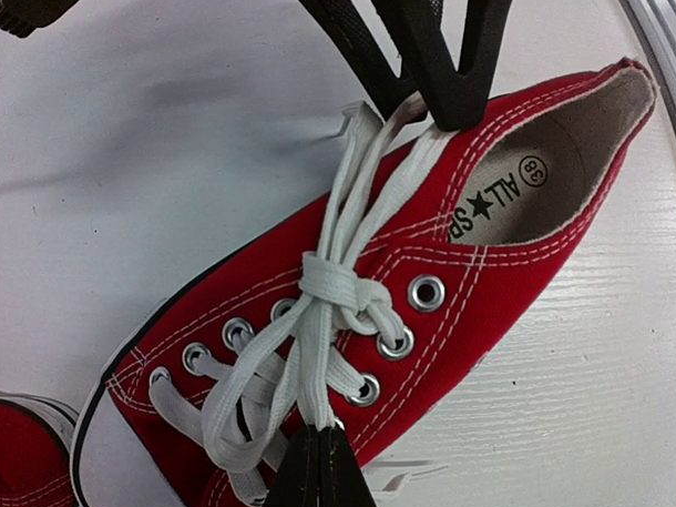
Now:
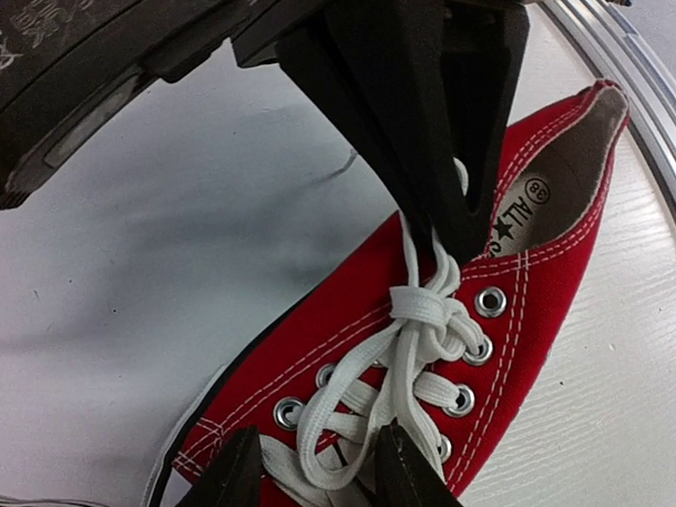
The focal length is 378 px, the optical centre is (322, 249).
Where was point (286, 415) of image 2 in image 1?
[193, 360]
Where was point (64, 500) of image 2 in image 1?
[34, 397]
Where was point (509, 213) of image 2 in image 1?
[492, 189]
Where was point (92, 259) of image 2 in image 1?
[83, 179]
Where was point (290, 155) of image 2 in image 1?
[278, 93]
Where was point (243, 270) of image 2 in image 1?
[210, 204]
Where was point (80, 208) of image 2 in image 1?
[80, 130]
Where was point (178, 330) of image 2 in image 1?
[145, 254]
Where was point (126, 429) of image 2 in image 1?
[92, 340]
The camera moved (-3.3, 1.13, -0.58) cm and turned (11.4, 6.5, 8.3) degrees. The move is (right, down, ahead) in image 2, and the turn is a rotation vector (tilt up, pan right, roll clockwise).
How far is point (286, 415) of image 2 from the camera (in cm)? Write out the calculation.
In image 1: (193, 360)
Lens distortion: too large to triangulate
Estimated depth ≈ 9.7 cm
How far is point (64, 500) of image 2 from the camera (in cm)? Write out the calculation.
In image 1: (34, 397)
Lens distortion: too large to triangulate
Estimated depth ≈ 11.8 cm
